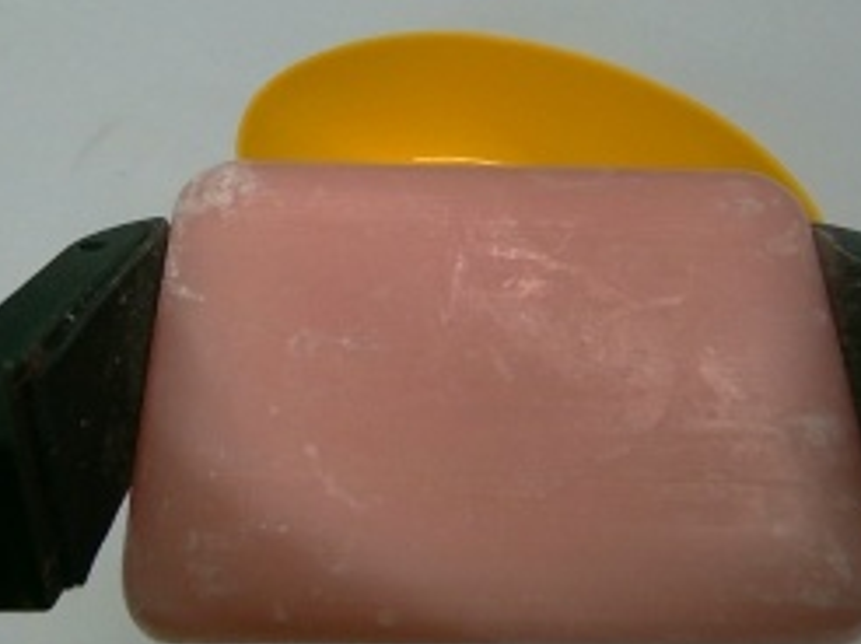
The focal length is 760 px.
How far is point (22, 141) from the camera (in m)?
0.254
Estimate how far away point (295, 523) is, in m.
0.071
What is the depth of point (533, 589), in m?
0.069
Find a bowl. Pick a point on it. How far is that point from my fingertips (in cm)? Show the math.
Where the fingertips would meet: at (478, 278), depth: about 11.2 cm
Bowl: at (484, 106), depth: about 18.3 cm
Forward = object depth - fingertip depth = 18.3 - 11.2 = 7.1 cm
Right of the fingertips: about 0.7 cm
Down from the fingertips: about -3.7 cm
Distance = sqrt(forward^2 + right^2 + down^2) = sqrt(7.1^2 + 0.7^2 + (-3.7)^2) = 8.0 cm
